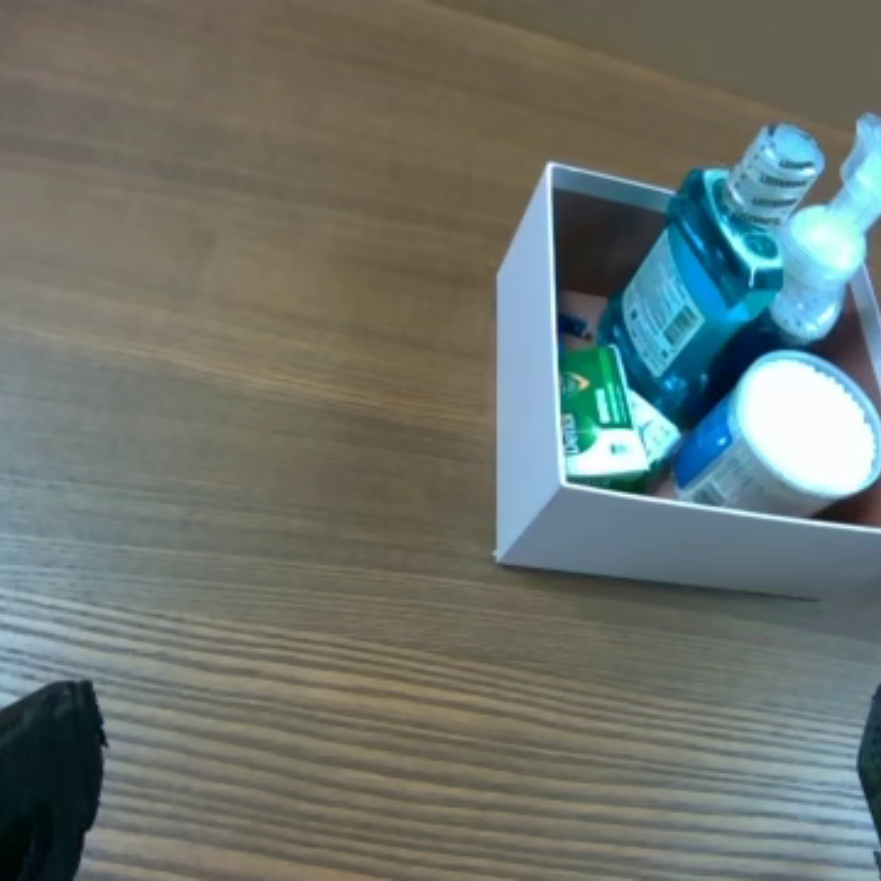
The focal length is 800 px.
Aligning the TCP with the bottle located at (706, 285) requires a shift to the right.
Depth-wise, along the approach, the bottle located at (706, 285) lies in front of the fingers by 299 millimeters.
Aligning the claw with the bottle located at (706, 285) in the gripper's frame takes 104 millimeters to the right and 26 millimeters down.
